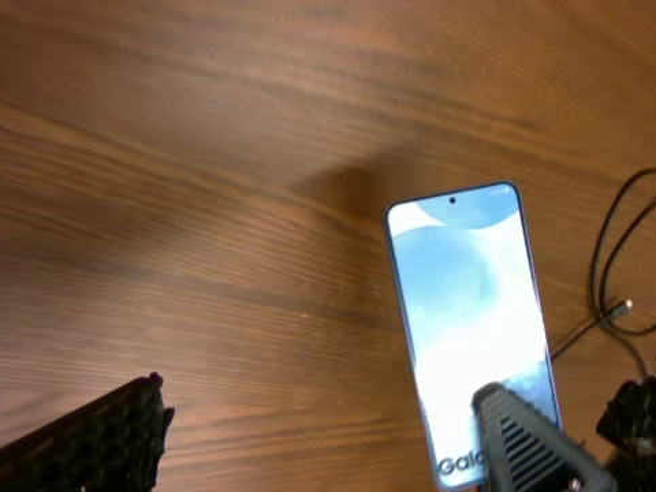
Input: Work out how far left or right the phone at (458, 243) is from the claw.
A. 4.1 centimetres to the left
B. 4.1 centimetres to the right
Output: B
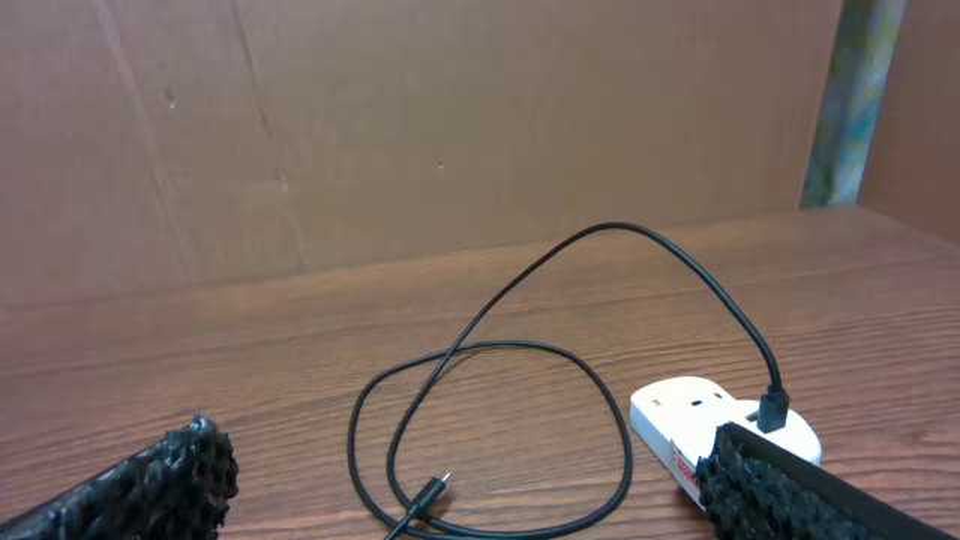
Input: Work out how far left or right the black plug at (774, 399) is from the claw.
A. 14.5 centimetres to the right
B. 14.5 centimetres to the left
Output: A
